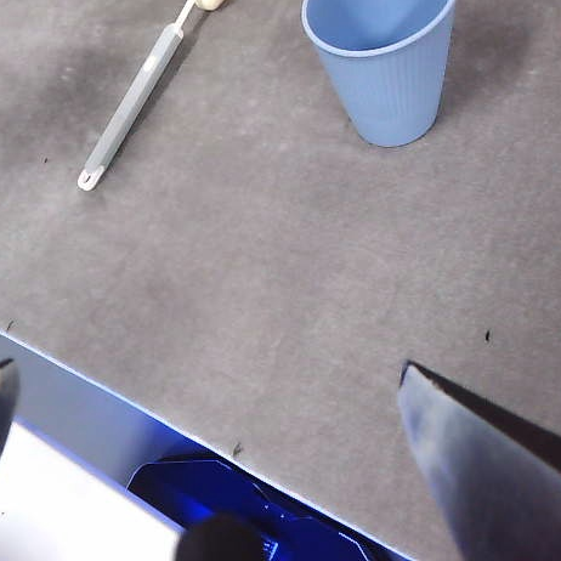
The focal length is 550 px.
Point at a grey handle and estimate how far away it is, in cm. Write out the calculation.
Position in the image: (166, 45)
Edge pixels: (82, 188), (177, 27)
Span in the image = √((177 - 82)² + (188 - 27)²) = 187 px
Physical span ≈ 16.4 cm
Depth = focal length × physical span / span in the image = 550 × 16.4 / 187 = 48.2 cm
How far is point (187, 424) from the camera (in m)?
0.36
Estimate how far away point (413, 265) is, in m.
0.34
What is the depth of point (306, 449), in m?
0.33
